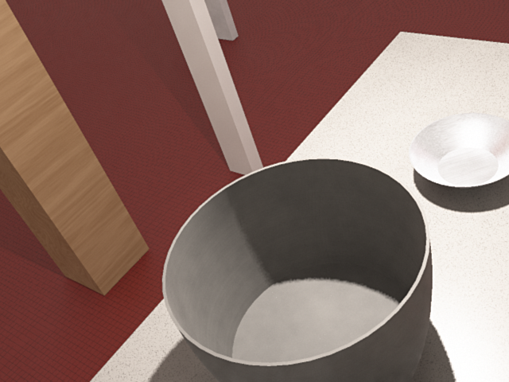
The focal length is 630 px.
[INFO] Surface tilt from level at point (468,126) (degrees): 45°
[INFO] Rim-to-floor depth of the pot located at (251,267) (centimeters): 13 centimeters
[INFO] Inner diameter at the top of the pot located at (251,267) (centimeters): 22 centimeters
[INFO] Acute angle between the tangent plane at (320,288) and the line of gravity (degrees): 90°
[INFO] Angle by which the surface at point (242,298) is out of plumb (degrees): 15°
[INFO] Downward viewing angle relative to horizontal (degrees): 39°
